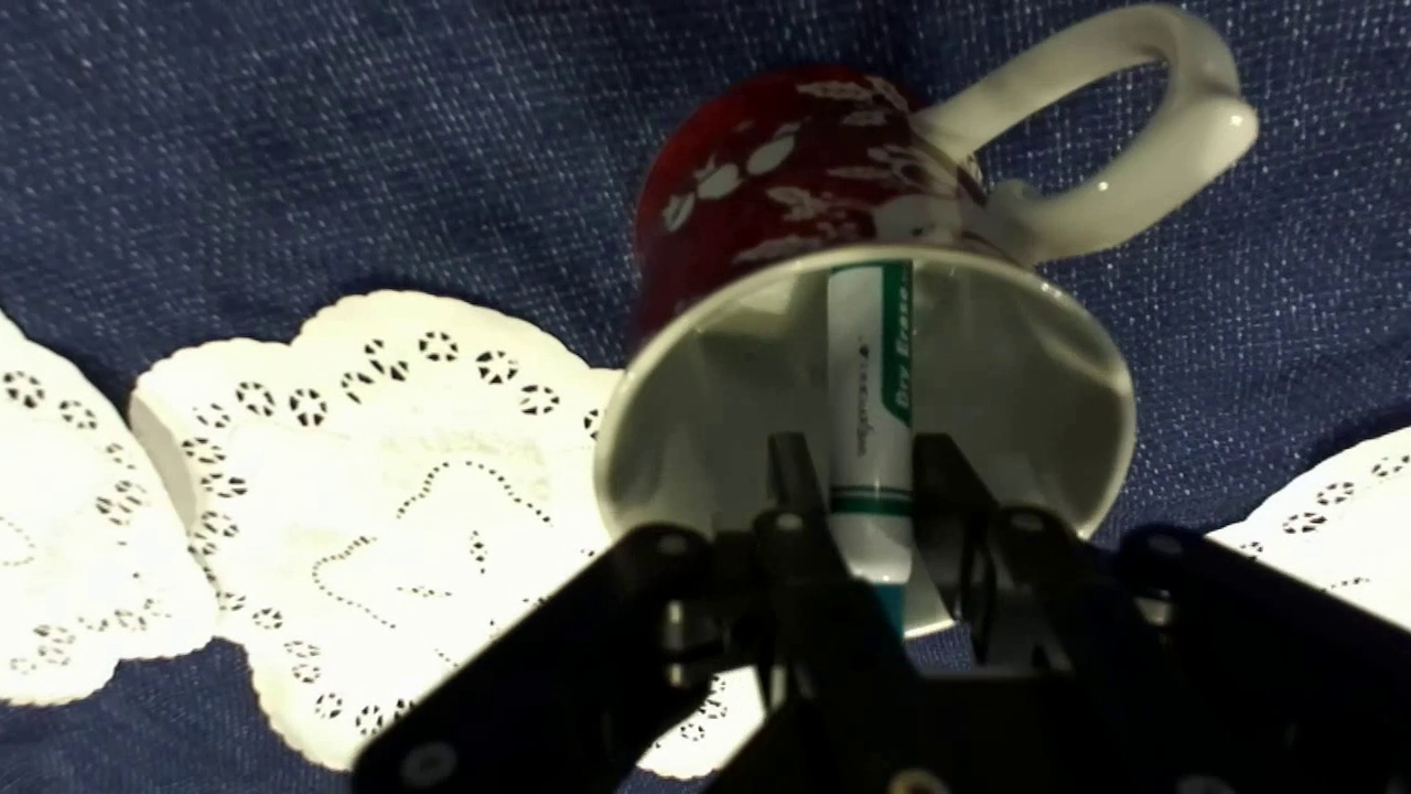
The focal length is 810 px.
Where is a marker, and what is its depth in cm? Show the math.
Pixel: (865, 387)
Edges: (833, 447), (911, 447)
Size in pixels = 911 − 833 = 78 px
Physical size ≈ 1.5 cm
Depth = focal length × physical size / size in pixels = 810 × 1.5 / 78 = 15.6 cm
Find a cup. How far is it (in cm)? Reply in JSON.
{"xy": [760, 164], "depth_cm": 14.5}
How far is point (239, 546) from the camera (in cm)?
28.1
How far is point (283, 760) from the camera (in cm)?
37.0
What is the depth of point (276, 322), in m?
0.224
